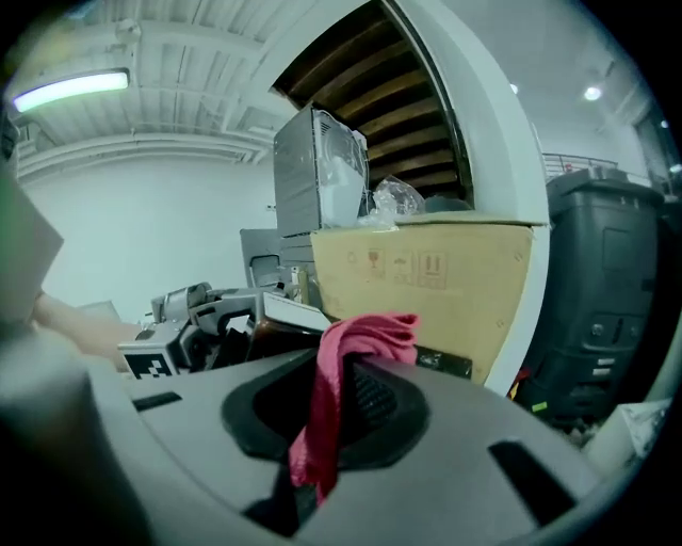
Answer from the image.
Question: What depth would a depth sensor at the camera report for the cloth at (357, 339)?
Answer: 4.0 inches

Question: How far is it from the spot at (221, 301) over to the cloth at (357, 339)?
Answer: 6.0 inches

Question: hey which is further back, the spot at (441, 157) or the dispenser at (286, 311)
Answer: the spot at (441, 157)

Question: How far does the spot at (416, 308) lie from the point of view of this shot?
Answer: 12.1 inches

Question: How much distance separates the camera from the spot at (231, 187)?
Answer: 78.6 inches

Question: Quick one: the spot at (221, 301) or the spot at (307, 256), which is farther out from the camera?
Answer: the spot at (307, 256)

